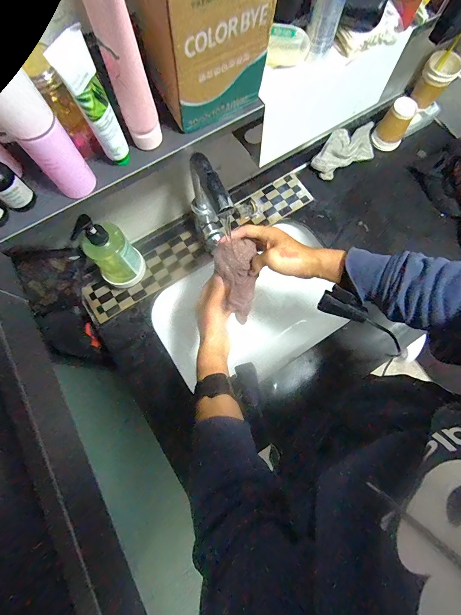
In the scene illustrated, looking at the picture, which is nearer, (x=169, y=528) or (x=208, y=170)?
(x=208, y=170)

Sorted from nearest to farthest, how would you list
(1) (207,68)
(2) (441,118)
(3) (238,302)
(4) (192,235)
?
1. (1) (207,68)
2. (3) (238,302)
3. (4) (192,235)
4. (2) (441,118)

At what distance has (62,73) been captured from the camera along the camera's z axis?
22.2cm

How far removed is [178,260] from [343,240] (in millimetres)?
399

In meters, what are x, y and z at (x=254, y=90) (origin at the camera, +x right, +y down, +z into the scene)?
(0.027, -0.246, 0.331)

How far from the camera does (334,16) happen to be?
32.4 cm

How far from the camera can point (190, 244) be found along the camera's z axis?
2.249 ft

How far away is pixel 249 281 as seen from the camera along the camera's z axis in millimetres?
525

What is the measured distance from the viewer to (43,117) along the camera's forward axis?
238 mm

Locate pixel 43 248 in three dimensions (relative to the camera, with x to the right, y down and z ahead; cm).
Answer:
(-31.1, -9.9, 48.9)

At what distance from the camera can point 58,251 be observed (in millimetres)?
511

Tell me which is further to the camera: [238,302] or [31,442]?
[238,302]

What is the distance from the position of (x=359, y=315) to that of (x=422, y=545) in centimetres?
29.3

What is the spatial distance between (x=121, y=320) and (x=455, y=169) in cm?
84.3

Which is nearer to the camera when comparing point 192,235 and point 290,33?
point 290,33

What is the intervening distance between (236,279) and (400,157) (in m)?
0.593

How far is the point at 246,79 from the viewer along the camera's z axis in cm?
31.5

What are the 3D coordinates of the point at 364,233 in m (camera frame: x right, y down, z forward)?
(0.324, -0.178, 0.702)

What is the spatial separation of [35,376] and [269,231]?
368 millimetres

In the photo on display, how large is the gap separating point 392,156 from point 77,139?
75.8 centimetres

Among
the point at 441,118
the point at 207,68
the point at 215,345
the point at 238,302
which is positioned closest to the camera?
the point at 207,68

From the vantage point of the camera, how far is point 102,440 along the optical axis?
551mm

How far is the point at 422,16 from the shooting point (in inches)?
15.05
